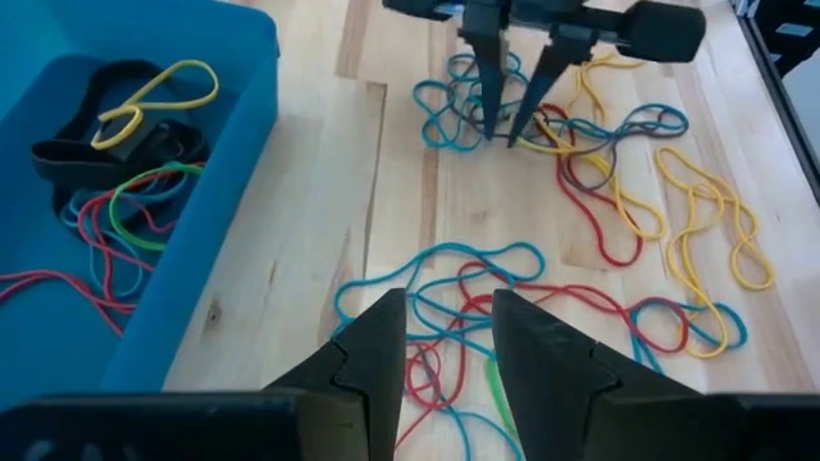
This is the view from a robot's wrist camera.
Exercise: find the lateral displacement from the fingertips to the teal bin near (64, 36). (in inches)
10.2 in left
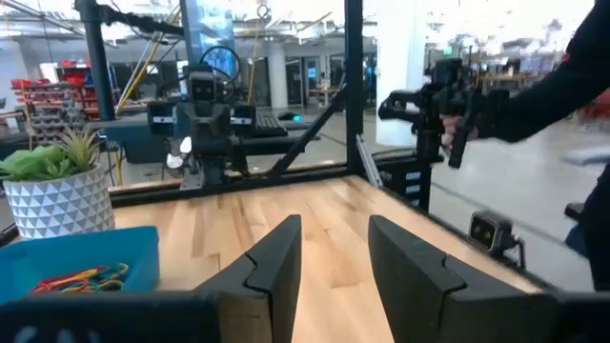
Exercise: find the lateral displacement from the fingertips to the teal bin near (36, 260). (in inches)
12.4 in left
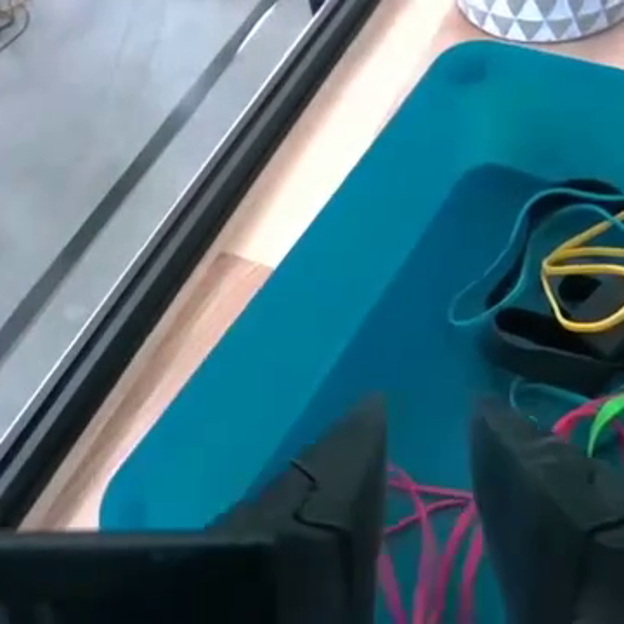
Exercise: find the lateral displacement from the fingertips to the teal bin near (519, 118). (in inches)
2.3 in right
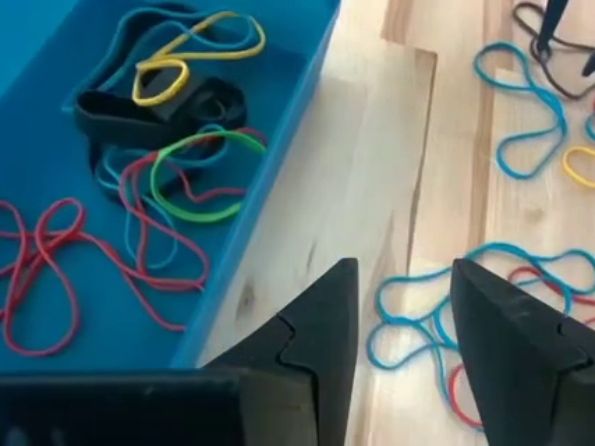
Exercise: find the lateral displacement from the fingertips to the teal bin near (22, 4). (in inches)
8.4 in left
